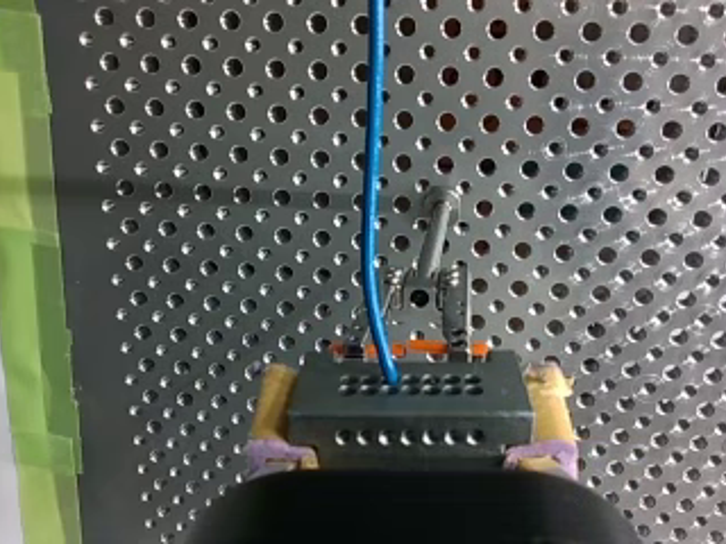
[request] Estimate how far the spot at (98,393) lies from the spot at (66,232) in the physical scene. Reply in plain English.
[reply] The direct distance between the spot at (66,232) and the spot at (98,393) works out to 9.6 cm.
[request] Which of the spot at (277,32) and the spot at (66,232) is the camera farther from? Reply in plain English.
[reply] Of the spot at (277,32) and the spot at (66,232), the one farther from the camera is the spot at (66,232).
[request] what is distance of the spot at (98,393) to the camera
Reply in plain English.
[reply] The spot at (98,393) lies at roughly 40.1 cm from the camera.
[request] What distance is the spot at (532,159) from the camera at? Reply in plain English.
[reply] The scene depth at the spot at (532,159) is 31.6 cm.
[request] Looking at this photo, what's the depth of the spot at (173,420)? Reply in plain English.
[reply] The range from the camera to the spot at (173,420) is 39.8 cm.
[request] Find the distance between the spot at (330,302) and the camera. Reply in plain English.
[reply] Relative to the camera, the spot at (330,302) sits at a depth of 35.7 cm.
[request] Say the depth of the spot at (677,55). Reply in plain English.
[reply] The spot at (677,55) lies at roughly 29.1 cm from the camera.
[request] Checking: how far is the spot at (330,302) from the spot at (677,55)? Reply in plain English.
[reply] The distance from the spot at (330,302) to the spot at (677,55) is 19.9 cm.
